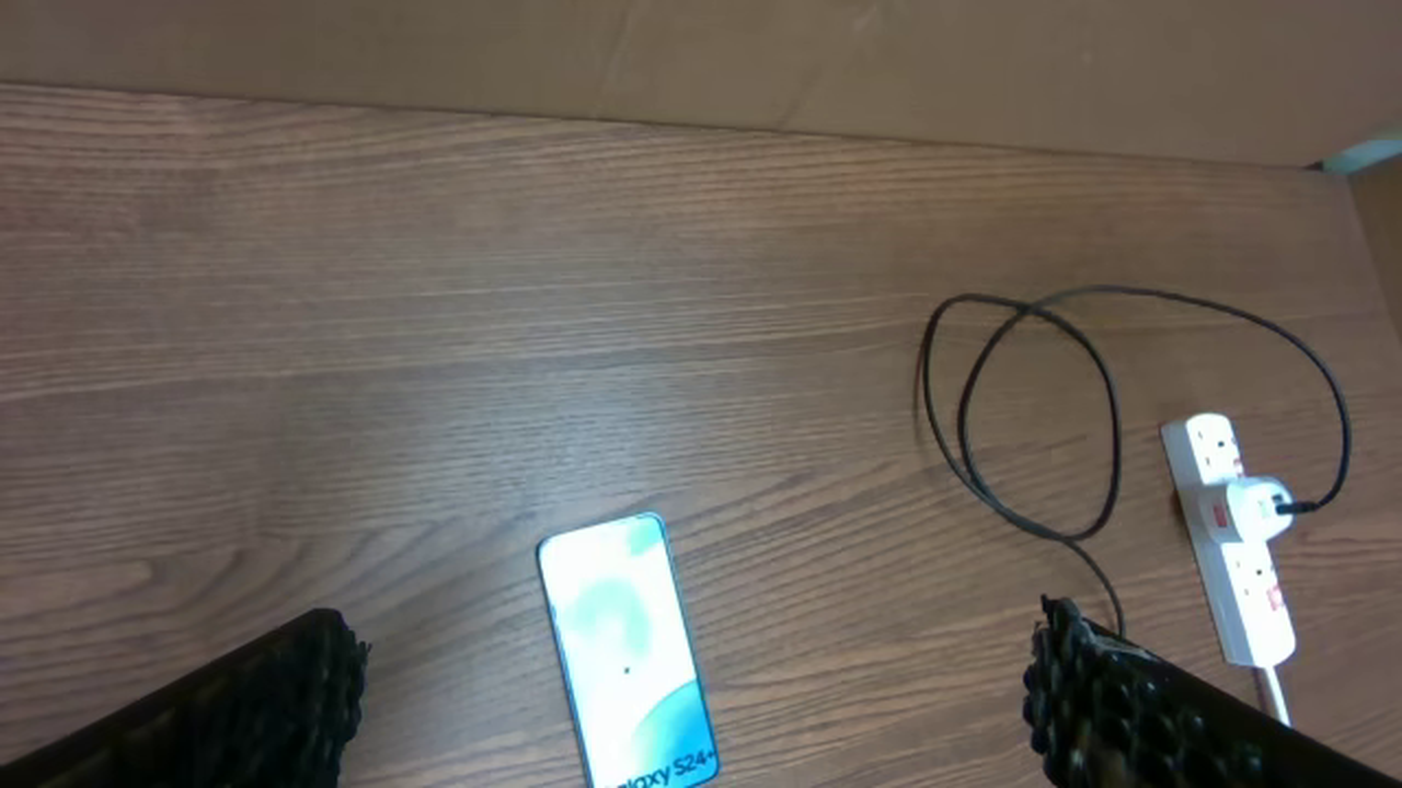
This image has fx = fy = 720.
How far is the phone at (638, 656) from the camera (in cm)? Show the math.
Physical size ≈ 7.7 cm
Endpoints: (563, 673), (693, 644)
Size in the image = √((693 − 563)² + (673 − 644)²) = 133 px
Distance = focal length × physical size ÷ size in the image = 720 × 7.7 ÷ 133 = 41.7 cm
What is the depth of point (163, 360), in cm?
36.6
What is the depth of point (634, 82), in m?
0.454
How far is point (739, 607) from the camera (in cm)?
44.8
